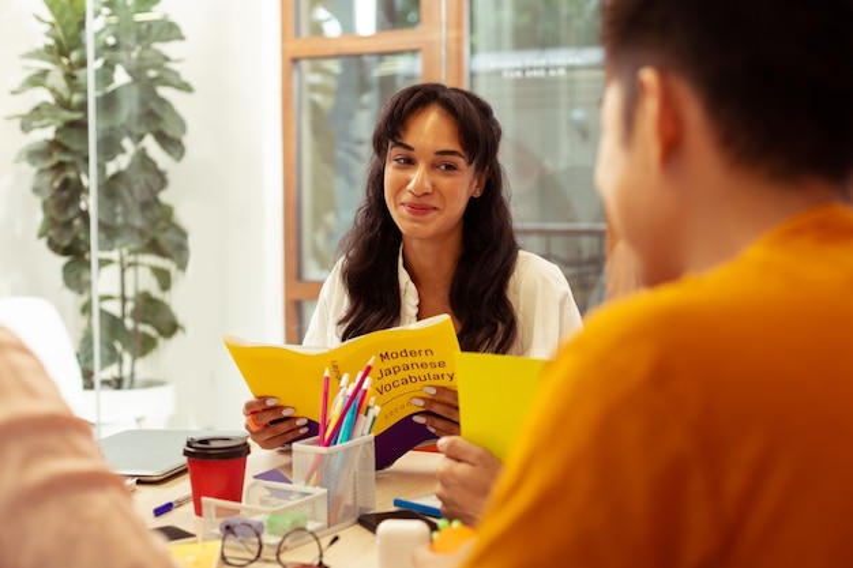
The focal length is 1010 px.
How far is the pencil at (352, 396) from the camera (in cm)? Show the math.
Opposite edges: (368, 360), (327, 446)
True span across the line of sight ≈ 13.9 cm
Span in the image = √((368 − 327)² + (446 − 360)²) = 95 px
Distance = focal length × true span ÷ span in the image = 1010 × 13.9 ÷ 95 = 147.8 cm
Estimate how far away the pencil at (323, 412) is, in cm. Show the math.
Opposite edges: (327, 368), (322, 446)
True span across the line of sight ≈ 11.8 cm
Span in the image = √((327 − 322)² + (446 − 368)²) = 78 px
Distance = focal length × true span ÷ span in the image = 1010 × 11.8 ÷ 78 = 152.8 cm
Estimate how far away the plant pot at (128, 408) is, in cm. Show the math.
Opposite edges: (81, 413), (176, 401)
True span across the line of sight ≈ 36.4 cm
Span in the image = √((176 − 81)² + (413 − 401)²) = 96 px
Distance = focal length × true span ÷ span in the image = 1010 × 36.4 ÷ 96 = 383.0 cm
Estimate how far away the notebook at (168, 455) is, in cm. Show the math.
Opposite edges: (101, 437), (246, 436)
True span across the line of sight ≈ 26.7 cm
Span in the image = √((246 − 101)² + (437 − 436)²) = 145 px
Distance = focal length × true span ÷ span in the image = 1010 × 26.7 ÷ 145 = 186.0 cm
